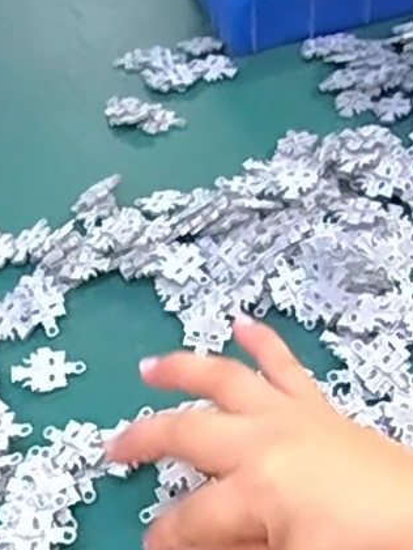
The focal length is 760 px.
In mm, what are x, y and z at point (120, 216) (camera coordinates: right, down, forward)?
(-54, -37, 477)

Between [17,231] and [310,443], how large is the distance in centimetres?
26.6

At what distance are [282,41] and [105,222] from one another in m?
0.223

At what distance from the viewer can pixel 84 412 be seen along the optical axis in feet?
1.271

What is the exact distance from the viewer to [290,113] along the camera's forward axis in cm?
54.1

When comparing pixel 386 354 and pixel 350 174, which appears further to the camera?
pixel 350 174

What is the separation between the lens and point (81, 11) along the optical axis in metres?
0.653

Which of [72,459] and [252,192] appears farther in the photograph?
[252,192]

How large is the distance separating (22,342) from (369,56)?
328 millimetres

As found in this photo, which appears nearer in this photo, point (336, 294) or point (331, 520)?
point (331, 520)

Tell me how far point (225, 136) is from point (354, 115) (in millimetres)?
91

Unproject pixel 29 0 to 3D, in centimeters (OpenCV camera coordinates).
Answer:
(-15.8, -24.5, 67.7)

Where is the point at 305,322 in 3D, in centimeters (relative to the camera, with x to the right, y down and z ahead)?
(5.4, 2.6, 41.3)

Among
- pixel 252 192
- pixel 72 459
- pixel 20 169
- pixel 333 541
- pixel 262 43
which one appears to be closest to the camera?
pixel 333 541

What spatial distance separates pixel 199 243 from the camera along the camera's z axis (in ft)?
1.459

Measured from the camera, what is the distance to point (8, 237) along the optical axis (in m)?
0.475

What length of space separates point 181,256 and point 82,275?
2.32 inches

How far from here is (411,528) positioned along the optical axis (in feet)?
0.862

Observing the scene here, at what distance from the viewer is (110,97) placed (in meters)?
0.566

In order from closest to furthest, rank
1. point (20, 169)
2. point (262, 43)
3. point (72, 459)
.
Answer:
point (72, 459), point (20, 169), point (262, 43)

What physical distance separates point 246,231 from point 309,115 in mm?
140

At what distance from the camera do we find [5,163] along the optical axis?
20.99 inches

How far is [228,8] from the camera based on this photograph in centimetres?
56.5
